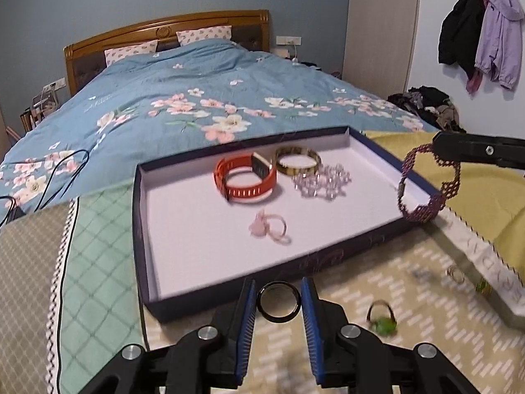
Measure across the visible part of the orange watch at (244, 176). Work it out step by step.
Real span ≈ 6.4 cm
Opposite edges: (215, 183), (276, 170)
Span in pixels = √((276 - 215)² + (183 - 170)²) = 62 px
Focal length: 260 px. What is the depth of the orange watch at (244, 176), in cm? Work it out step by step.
Depth = focal length × real span / span in pixels = 260 × 6.4 / 62 = 26.8 cm
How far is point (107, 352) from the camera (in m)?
0.133
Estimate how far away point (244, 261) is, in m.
0.205
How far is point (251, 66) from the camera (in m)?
1.317
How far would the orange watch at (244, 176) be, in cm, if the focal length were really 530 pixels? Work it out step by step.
Depth = focal length × real span / span in pixels = 530 × 6.4 / 62 = 54.7 cm
